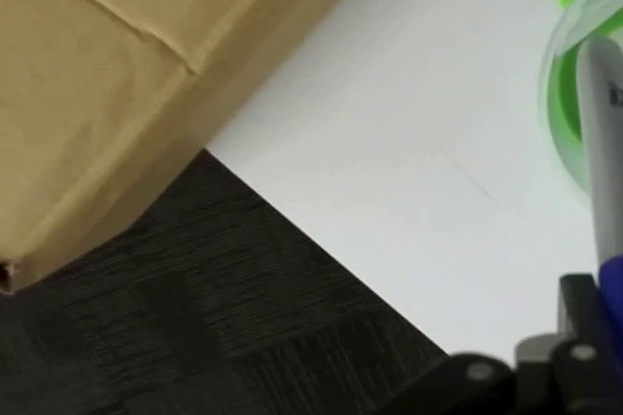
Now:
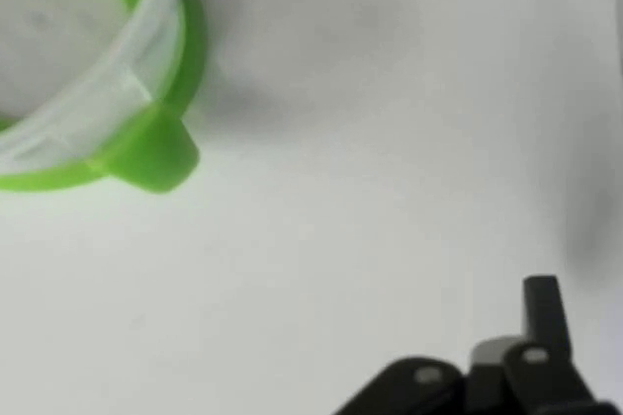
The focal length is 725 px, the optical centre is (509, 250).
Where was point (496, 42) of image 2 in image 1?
out of view
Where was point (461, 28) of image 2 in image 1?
out of view
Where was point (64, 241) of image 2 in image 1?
out of view
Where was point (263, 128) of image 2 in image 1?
out of view
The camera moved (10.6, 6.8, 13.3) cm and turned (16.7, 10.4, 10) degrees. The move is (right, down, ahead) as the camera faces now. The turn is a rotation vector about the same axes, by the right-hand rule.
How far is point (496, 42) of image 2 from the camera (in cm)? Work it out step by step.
Same point in image 1: out of view, so can't triangulate
Depth by eye ≈ 19.8 cm
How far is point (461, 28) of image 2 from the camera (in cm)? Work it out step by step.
Same point in image 1: out of view, so can't triangulate
Depth by eye ≈ 19.6 cm
